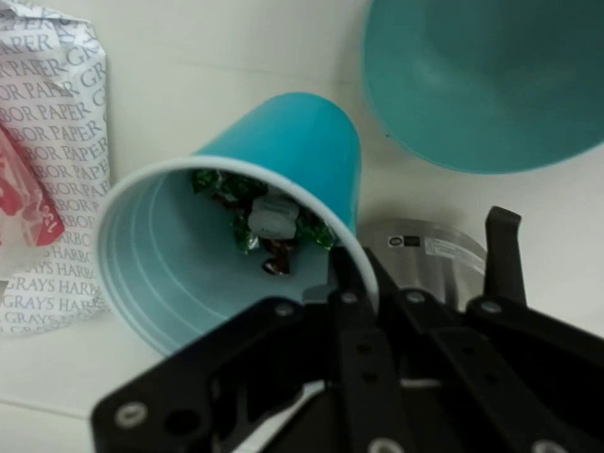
depth from camera for the surface at (464,219)
(in cm) A rough figure will do. Leave out the unit. 42
The blue cup near (301,141) — depth, in cm? A rough figure will do. Leave out the unit. 16
Distance of the surface at (435,197) from camera < 25 cm? Yes or no? no
Give the depth of the surface at (287,433) relative to the camera. (in cm) A rough figure will do. Leave out the unit. 8
If I drew a straight line from the blue cup near (301,141) to the surface at (486,77), how long would it be, in cm? A rough figure will do. Leave out the unit. 23
Is the surface at (486,77) less than 60 cm away from where the picture was taken? Yes or no? yes
How do the surface at (234,146) and the surface at (349,379) compare, which is closer to the camera? surface at (349,379)
